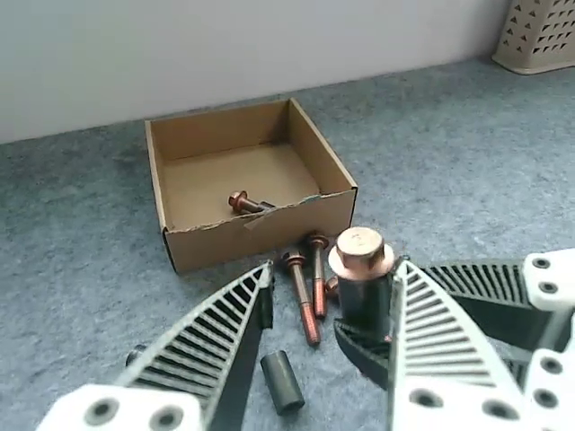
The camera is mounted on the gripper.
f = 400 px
Grasp planning: width of the shallow brown cardboard box? Use inches. Answer in JSON.
=> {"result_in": 6.0}
